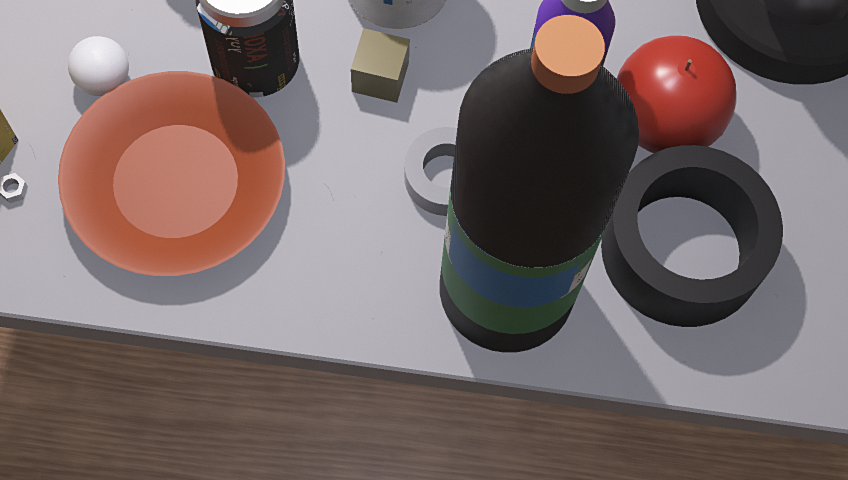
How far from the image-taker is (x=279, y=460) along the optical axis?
142.7 cm

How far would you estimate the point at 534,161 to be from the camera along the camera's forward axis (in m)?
0.60

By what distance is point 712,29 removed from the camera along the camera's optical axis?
0.92 m

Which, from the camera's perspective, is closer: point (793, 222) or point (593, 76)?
point (593, 76)

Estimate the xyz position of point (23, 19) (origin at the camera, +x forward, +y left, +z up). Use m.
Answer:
(0.918, 0.279, 0.153)

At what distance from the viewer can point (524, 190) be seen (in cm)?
61.7

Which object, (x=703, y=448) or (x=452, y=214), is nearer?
(x=452, y=214)

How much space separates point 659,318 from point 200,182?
31.2 centimetres

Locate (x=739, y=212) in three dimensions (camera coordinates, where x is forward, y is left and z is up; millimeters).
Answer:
(853, -204, 18)

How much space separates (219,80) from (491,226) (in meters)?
0.29

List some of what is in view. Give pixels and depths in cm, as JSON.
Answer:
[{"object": "ball", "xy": [98, 65], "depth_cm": 86.4}]

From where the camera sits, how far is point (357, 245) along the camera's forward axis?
863 millimetres

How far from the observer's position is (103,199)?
861 mm

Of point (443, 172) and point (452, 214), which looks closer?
point (452, 214)

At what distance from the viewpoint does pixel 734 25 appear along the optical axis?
35.15 inches

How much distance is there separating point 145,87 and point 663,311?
37.1 centimetres

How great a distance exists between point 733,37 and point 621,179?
12.28 inches

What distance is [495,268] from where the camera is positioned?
0.71 metres
